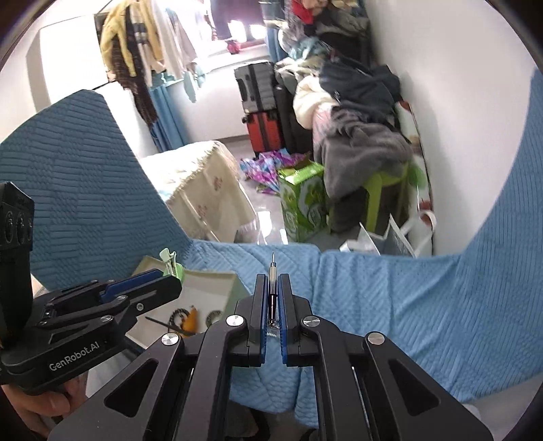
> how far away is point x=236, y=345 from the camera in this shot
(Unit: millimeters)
68
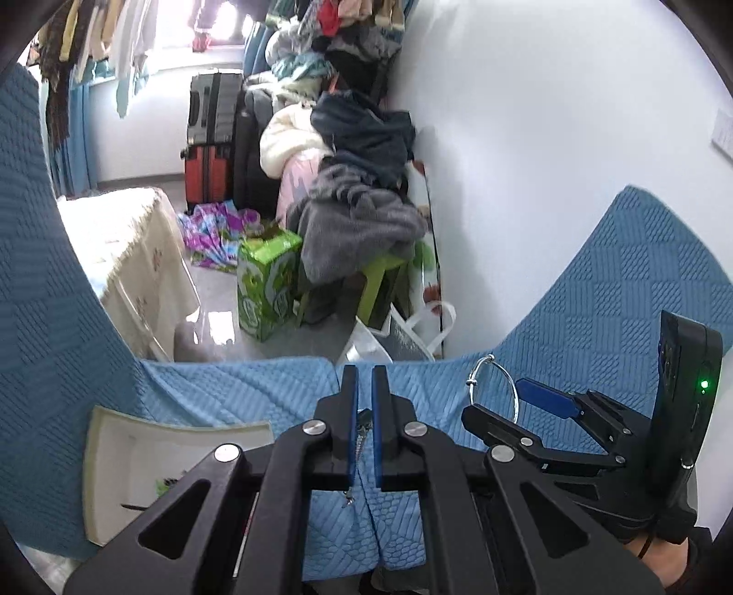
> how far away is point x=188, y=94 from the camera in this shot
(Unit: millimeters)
1205
